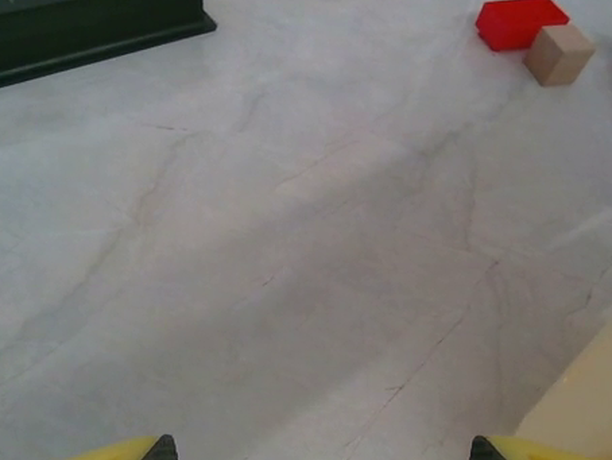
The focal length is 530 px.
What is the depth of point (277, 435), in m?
0.220
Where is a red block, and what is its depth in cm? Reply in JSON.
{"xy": [522, 20], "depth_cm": 39.0}
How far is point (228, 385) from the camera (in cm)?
22.8
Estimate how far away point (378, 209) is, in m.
0.296
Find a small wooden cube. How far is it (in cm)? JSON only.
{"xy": [558, 53], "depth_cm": 36.8}
